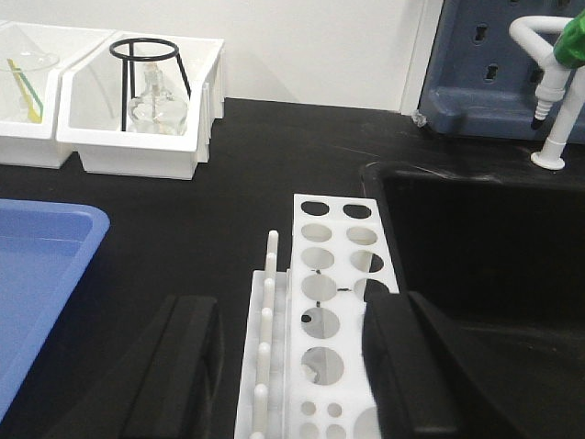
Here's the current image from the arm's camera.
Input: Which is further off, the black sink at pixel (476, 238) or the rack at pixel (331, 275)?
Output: the black sink
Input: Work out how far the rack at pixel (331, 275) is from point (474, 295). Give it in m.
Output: approx. 0.493 metres
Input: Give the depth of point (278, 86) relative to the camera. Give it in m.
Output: approx. 0.754 metres
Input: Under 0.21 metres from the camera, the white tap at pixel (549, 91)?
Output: no
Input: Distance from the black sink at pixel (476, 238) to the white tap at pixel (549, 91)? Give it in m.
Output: approx. 0.267 metres
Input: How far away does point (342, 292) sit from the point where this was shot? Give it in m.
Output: approx. 0.288 metres
